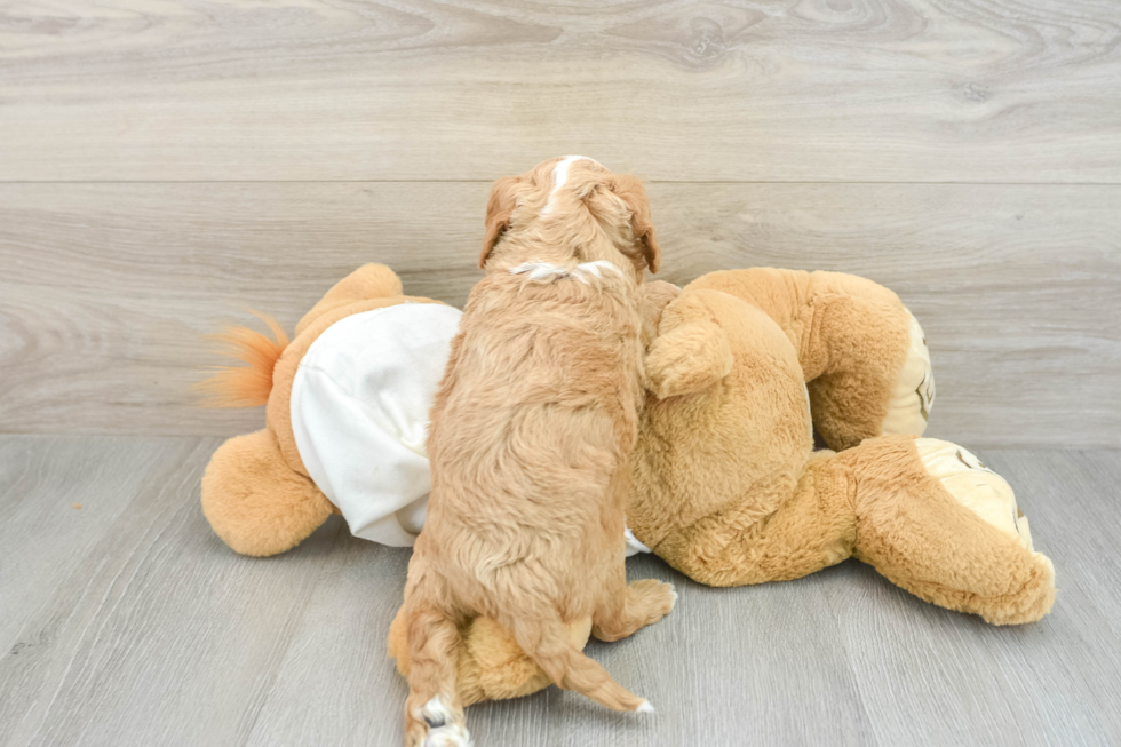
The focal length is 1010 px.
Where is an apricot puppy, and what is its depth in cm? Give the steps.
Pixel: (535, 444)
Endpoints: (467, 741), (581, 160)
Apparent size = sqrt((581 - 467)^2 + (741 - 160)^2) = 592 px
Real size ≈ 31.3 cm
Depth = focal length * real size / apparent size = 1010 * 31.3 / 592 = 53.4 cm
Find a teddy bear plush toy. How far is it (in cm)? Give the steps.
Pixel: (683, 453)
Endpoints: (214, 402), (1009, 487)
Apparent size = sqrt((1009 - 214)^2 + (487 - 402)^2) = 800 px
Real size ≈ 50.0 cm
Depth = focal length * real size / apparent size = 1010 * 50.0 / 800 = 63.1 cm
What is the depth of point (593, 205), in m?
0.56
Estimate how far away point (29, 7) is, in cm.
70.1
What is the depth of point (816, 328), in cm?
67.4
